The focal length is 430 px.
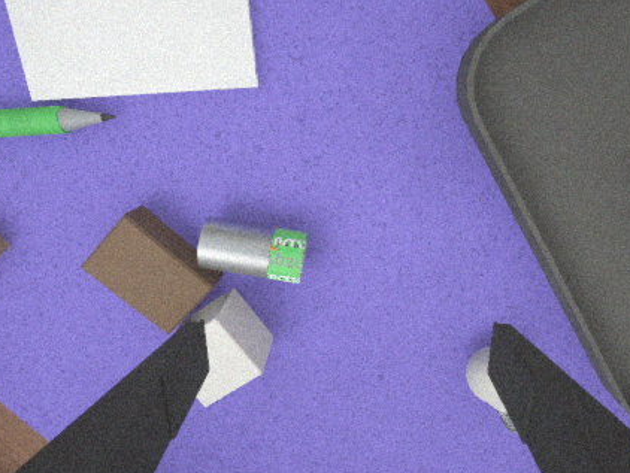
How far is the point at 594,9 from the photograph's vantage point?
0.187 m

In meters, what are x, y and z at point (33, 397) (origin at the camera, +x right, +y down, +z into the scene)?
(-0.171, 0.098, 0.270)

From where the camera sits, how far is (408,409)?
0.846ft

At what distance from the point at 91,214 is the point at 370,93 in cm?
15.6

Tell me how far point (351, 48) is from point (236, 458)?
0.821 feet

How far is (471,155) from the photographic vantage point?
211 millimetres

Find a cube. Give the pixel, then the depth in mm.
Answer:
(232,345), 209 mm

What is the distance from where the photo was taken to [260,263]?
8.16 inches

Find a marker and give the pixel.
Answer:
(24, 121)

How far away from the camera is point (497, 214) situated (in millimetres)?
219

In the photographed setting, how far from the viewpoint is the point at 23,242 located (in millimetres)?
240

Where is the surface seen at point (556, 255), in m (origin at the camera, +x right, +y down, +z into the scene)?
(0.127, 0.010, 0.220)

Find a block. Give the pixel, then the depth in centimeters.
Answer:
(151, 269), 21.6 centimeters

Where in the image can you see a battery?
(251, 249)

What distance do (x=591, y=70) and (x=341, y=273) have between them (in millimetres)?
154

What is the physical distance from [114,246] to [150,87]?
7.7cm

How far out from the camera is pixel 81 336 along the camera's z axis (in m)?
0.255

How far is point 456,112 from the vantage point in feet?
0.676
